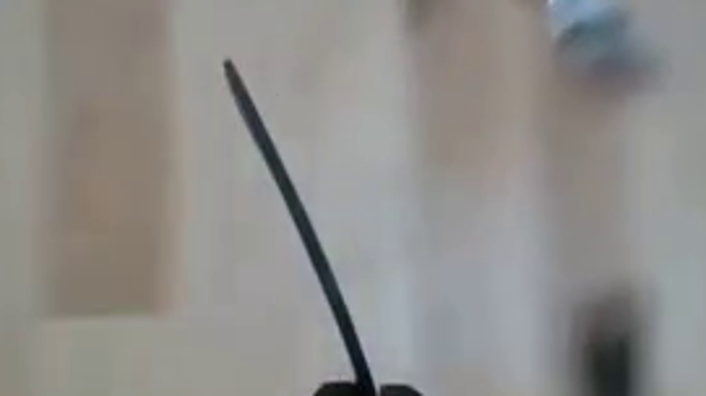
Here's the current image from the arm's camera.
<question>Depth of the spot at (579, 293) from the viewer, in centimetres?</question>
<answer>31.1 centimetres.</answer>
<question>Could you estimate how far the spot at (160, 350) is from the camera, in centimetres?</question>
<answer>28.8 centimetres.</answer>
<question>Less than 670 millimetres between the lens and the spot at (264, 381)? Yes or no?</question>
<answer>Yes.</answer>
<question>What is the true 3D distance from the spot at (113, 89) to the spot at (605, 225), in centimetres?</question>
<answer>18.6 centimetres.</answer>
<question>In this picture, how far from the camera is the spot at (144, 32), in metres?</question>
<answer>0.310 metres.</answer>
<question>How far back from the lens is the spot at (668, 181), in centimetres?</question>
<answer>32.3 centimetres.</answer>
